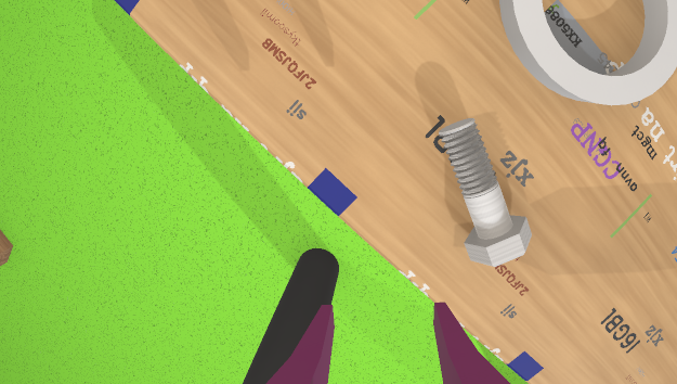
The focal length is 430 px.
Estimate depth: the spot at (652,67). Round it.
17 cm

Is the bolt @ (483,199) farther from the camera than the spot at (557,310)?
No

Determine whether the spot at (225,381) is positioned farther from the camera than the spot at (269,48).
Yes

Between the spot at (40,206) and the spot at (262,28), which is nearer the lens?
The spot at (262,28)

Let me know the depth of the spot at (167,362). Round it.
104 cm

